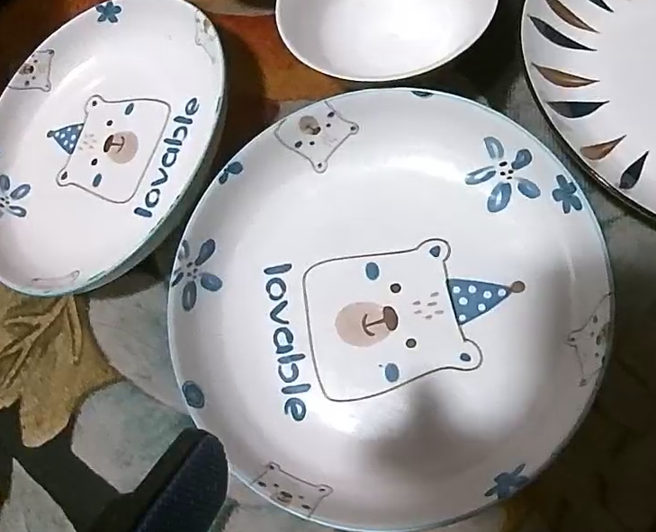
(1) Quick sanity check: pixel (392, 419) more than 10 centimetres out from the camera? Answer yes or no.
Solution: yes
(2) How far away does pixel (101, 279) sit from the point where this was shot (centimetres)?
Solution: It's 25.3 centimetres away.
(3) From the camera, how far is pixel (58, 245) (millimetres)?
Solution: That's 300 millimetres.
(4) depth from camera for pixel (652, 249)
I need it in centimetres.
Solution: Approximately 22.6 centimetres.
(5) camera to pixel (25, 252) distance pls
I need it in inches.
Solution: Roughly 11.7 inches.
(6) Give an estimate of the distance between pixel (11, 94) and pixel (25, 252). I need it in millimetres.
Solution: About 107 millimetres.
